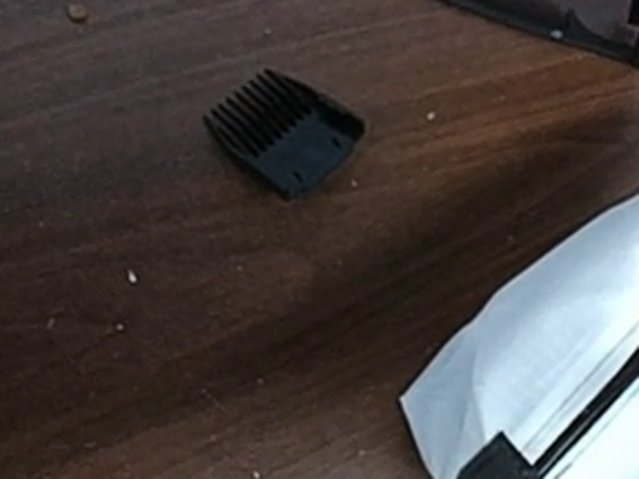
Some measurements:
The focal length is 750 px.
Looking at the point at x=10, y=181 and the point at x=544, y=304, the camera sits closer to the point at x=544, y=304.
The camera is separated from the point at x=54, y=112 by 32.1 cm.
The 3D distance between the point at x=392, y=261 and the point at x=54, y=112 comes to 16.6 cm.
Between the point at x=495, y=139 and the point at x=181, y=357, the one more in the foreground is the point at x=181, y=357.
